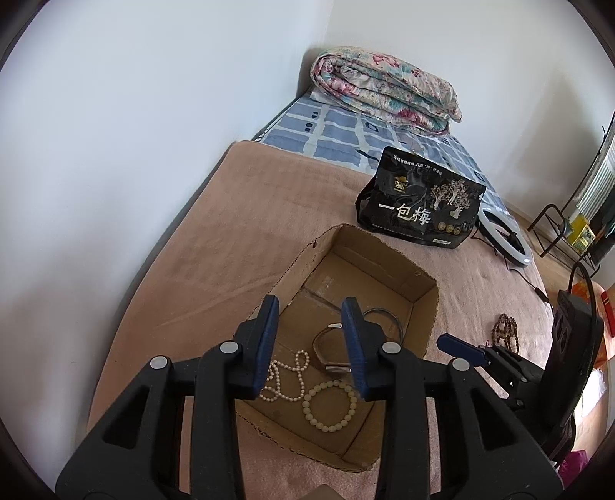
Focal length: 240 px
**From where this photo was taken, how far away is point x=227, y=140 in centimetres?**
45.1

**Which is the more distant of point x=238, y=382 and point x=184, y=227?**
point x=184, y=227

**Point x=391, y=314: less than 20 centimeters from camera?**
no

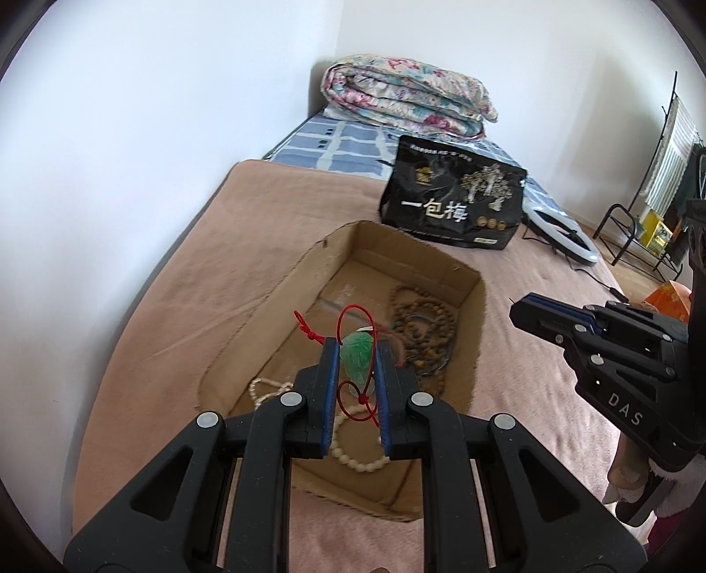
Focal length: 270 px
**From where this photo was taken, how far away is point x=198, y=336 in centimetres?**
23.5

**Which is the more distant of point x=551, y=153 and point x=394, y=265?**
point x=551, y=153

**Point x=453, y=76: less than 140 centimeters from camera?**
yes

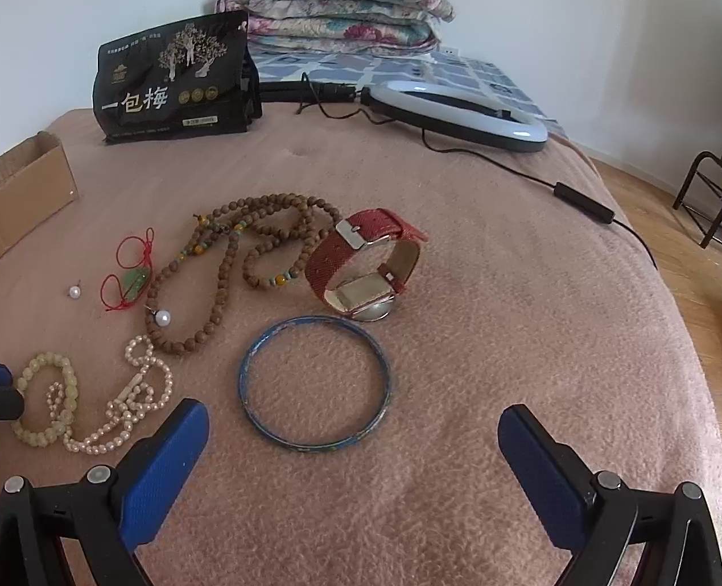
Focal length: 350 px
**From where this photo was taken, how far away is point x=172, y=285 in centimetres?**
19.0

**Which is the more distant of point x=273, y=406 and point x=342, y=214?**
point x=342, y=214

**Point x=209, y=532: less than 20 centimeters from camera?**
yes

